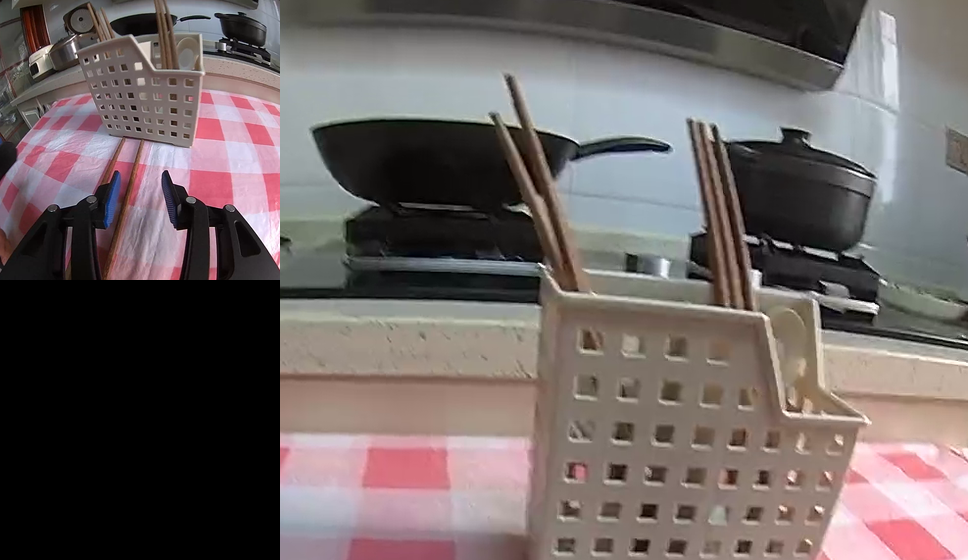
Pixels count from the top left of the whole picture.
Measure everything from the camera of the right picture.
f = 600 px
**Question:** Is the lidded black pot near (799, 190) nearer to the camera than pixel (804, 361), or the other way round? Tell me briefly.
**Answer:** Pixel (804, 361), it seems.

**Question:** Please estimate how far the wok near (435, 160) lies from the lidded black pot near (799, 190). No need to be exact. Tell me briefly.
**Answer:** Looks like 433 millimeters.

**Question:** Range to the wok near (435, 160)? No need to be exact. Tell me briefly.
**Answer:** Roughly 588 millimeters from the viewpoint.

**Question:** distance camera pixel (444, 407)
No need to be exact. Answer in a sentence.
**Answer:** That's 420 millimeters.

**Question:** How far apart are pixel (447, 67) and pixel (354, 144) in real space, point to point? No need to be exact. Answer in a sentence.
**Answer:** The distance is about 423 millimeters.

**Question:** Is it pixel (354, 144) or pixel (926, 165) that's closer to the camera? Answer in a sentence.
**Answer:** Pixel (354, 144) is the nearer one.

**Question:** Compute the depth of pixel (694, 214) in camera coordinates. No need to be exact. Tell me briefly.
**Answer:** 1123 millimeters or so.

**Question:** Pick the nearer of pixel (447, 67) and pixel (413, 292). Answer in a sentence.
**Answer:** The closer one is pixel (413, 292).

